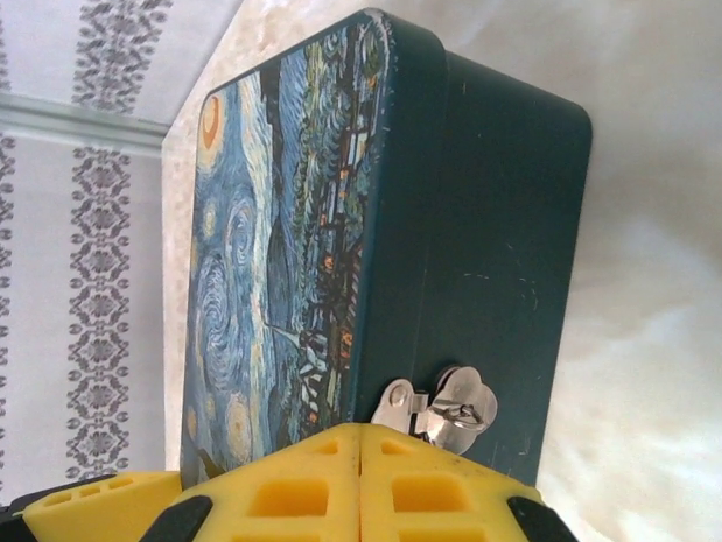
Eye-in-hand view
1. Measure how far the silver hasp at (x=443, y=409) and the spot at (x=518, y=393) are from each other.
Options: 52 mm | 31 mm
31 mm
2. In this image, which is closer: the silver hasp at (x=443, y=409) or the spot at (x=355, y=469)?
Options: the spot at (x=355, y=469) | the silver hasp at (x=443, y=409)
the spot at (x=355, y=469)
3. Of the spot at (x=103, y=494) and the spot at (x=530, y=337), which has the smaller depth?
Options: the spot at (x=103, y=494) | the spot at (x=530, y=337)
the spot at (x=530, y=337)
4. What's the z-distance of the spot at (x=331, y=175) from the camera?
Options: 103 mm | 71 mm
103 mm
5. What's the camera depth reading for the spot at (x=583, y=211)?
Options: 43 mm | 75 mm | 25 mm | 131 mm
131 mm
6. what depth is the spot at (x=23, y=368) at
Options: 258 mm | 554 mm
554 mm
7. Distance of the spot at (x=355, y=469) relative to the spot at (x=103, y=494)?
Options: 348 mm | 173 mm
173 mm
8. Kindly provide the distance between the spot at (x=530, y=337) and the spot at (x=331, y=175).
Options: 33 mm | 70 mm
70 mm
